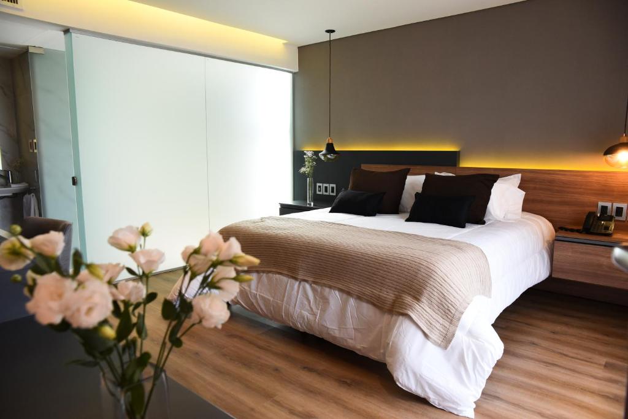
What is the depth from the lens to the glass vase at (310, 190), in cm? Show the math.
Edge pixels: (310, 177), (310, 206)
Physical span parallel to the image plane ≈ 33.2 cm
Span in the image = 206 - 177 = 29 px
Focal length ≈ 440 px
Distance = focal length · physical span / span in the image = 440 · 33.2 / 29 = 503.7 cm
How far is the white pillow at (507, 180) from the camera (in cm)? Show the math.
Edge pixels: (499, 178), (519, 183)
Physical span parallel to the image plane ≈ 17.9 cm
Span in the image = √((519 - 499)² + (183 - 178)²) = 21 px
Distance = focal length · physical span / span in the image = 440 · 17.9 / 21 = 375.0 cm
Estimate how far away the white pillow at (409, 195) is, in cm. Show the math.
Edge pixels: (416, 175), (406, 213)
Physical span parallel to the image plane ≈ 35.3 cm
Span in the image = √((416 - 406)² + (213 - 175)²) = 39 px
Distance = focal length · physical span / span in the image = 440 · 35.3 / 39 = 398.3 cm
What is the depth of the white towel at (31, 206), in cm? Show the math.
Edge pixels: (31, 193), (31, 217)
Physical span parallel to the image plane ≈ 24.1 cm
Span in the image = 217 - 193 = 24 px
Distance = focal length · physical span / span in the image = 440 · 24.1 / 24 = 441.8 cm
